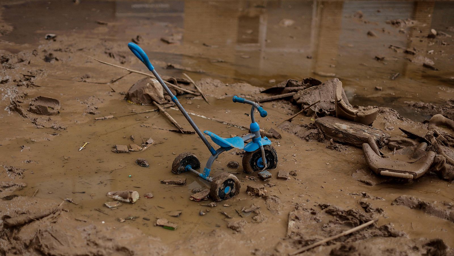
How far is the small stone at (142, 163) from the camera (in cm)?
478.1
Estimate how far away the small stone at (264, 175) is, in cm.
448.4
